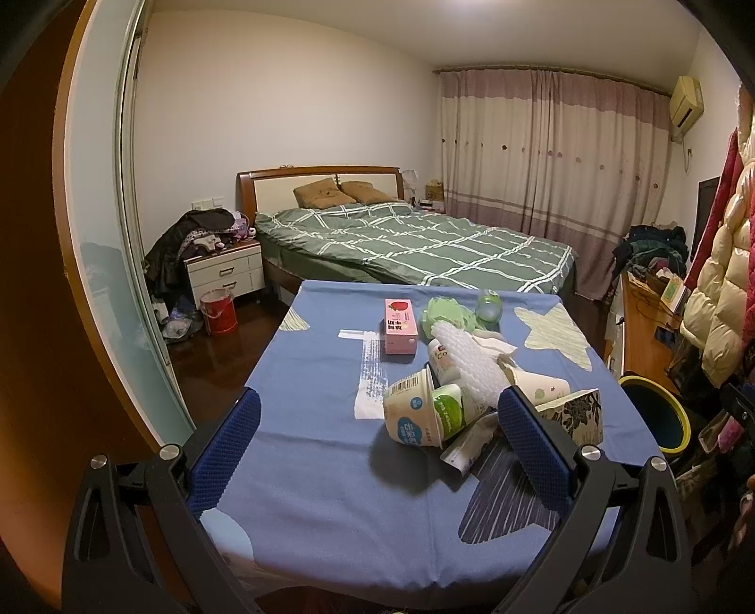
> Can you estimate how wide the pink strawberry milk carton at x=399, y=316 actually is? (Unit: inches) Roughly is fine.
2 inches
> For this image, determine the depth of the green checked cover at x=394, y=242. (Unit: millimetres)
1738 millimetres
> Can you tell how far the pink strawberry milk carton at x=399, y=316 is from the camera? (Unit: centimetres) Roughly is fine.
49 centimetres
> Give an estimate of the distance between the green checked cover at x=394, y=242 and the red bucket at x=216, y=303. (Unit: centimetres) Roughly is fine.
121 centimetres
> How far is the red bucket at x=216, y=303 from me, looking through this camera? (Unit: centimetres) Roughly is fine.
168 centimetres
